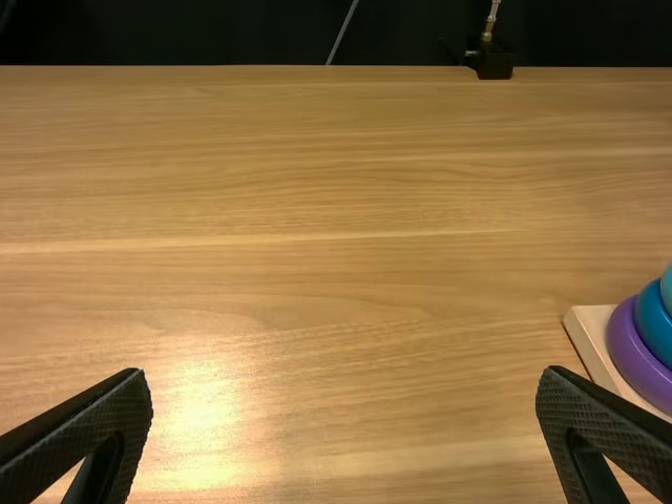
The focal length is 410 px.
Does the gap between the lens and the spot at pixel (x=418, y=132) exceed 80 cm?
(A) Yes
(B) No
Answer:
(B)
